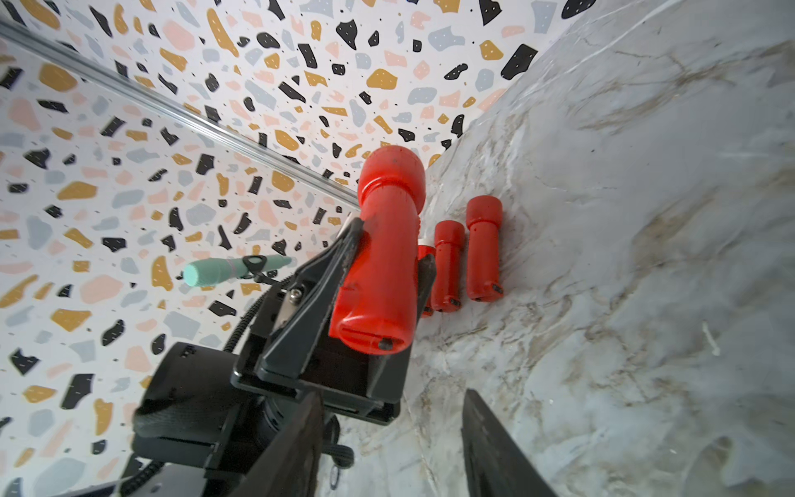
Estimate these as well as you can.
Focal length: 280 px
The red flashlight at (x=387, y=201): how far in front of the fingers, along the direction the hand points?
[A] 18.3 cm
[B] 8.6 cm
B
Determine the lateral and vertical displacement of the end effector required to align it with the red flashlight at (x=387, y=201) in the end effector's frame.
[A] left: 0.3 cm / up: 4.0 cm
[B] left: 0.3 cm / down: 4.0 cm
A
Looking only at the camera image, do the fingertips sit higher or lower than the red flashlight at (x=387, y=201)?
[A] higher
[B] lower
B
